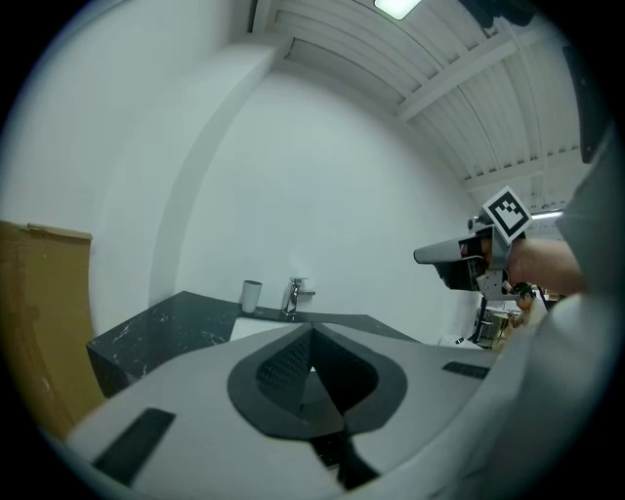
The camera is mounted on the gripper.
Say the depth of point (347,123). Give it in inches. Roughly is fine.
around 34 inches
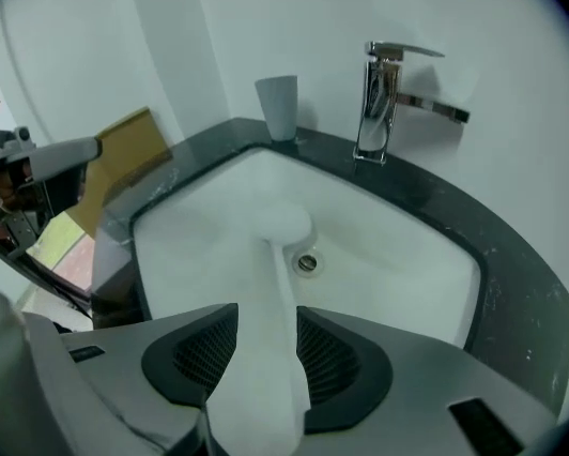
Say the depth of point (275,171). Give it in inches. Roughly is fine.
around 13 inches
